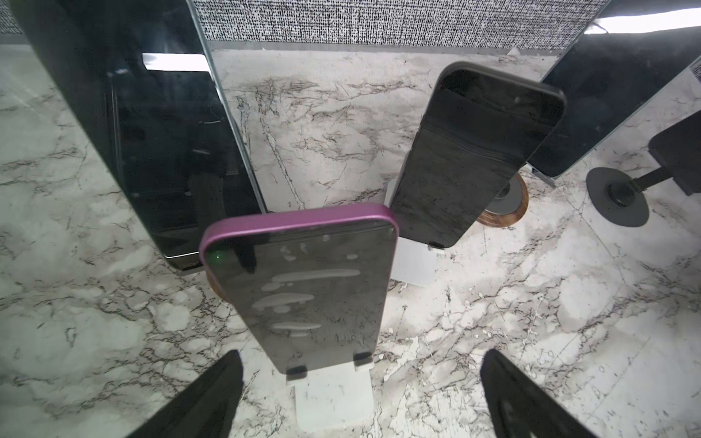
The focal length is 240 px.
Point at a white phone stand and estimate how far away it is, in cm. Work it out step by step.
Location: (333, 398)
Edge pixels: (295, 406), (372, 389)
Size in pixels = sqrt((372 - 295)^2 + (406 - 389)^2) = 79 px
True size ≈ 6.6 cm
Depth = focal length * true size / size in pixels = 240 * 6.6 / 79 = 20.1 cm
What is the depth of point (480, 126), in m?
0.15
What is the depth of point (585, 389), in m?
0.24
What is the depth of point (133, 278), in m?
0.23
